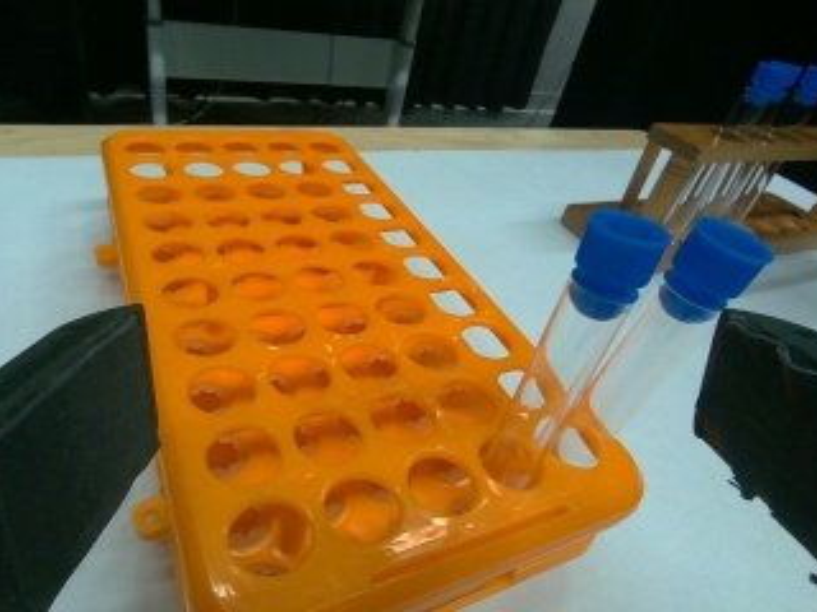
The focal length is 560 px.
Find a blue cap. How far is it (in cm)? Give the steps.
Pixel: (626, 240)
Opposite edges: (587, 315), (637, 215)
Size in the image = sqrt((637 - 587)**2 + (315 - 215)**2) = 112 px
Actual size ~ 2.3 cm
Distance from the camera = focal length * actual size / size in the image = 560 * 2.3 / 112 = 11.5 cm
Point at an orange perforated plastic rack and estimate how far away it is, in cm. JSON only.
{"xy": [338, 348], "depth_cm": 17.4}
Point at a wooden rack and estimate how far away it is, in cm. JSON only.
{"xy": [795, 228], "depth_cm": 42.7}
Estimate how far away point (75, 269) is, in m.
0.255
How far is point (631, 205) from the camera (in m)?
0.387
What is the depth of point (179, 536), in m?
0.123
